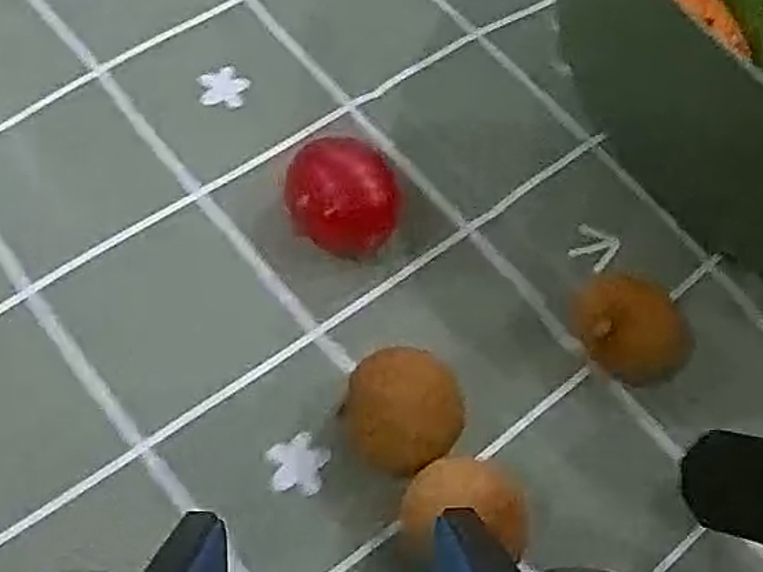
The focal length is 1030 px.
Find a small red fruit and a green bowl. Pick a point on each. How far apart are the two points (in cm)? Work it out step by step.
Small red fruit: at (345, 193), depth ~ 23.7 cm
Green bowl: at (682, 141), depth ~ 22.8 cm
Gap across the image ~ 7.9 cm
Depth gap = 23.7 - 22.8 = 0.9 cm
Distance = sqrt(gap across the image**2 + depth gap**2) = sqrt(7.9**2 + 0.9**2) = 8.0 cm
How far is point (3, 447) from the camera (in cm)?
21.5
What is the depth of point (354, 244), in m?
0.24
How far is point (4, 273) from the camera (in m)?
0.24
